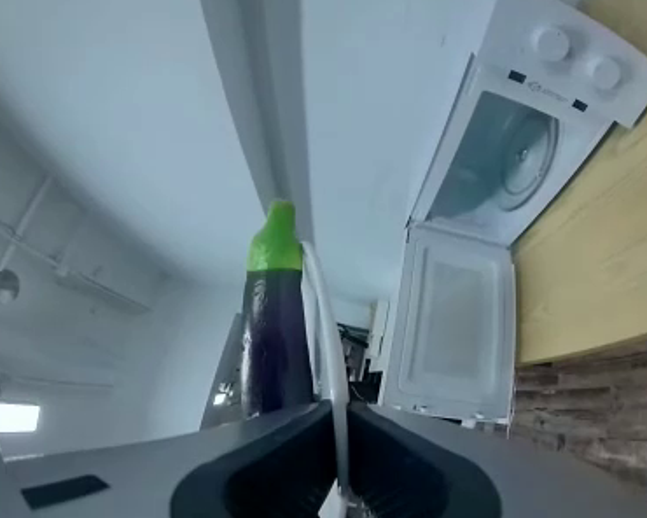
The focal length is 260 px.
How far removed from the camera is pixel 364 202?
1115 millimetres

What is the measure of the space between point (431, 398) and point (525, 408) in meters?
1.28

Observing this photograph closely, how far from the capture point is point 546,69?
20.9 cm

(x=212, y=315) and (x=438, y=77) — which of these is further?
(x=212, y=315)

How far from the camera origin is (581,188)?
1.049 ft

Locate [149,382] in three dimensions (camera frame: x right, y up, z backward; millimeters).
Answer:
(-1833, -1268, -2365)

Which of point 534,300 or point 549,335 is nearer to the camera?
point 549,335

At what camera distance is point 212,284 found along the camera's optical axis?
2.57 m

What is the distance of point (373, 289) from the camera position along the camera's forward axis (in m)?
1.97

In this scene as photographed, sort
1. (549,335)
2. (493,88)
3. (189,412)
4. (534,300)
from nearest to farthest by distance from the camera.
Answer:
(493,88) < (549,335) < (534,300) < (189,412)

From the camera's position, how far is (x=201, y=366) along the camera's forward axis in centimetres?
244.5

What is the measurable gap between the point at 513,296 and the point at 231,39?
890mm

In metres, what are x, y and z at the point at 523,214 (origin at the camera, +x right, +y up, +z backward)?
(0.382, 0.088, -0.427)

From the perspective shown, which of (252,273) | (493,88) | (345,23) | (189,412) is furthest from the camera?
(189,412)

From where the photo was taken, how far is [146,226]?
1616 mm

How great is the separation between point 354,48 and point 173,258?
2.09m

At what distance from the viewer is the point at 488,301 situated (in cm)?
46.5

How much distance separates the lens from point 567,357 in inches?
12.18

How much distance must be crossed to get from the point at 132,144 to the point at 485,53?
3.836 ft

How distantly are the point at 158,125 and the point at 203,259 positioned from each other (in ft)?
4.15

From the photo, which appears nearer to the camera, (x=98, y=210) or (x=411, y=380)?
(x=411, y=380)

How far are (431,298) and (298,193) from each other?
0.86 meters

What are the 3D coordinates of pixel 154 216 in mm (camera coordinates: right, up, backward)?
(-1000, 256, -1434)
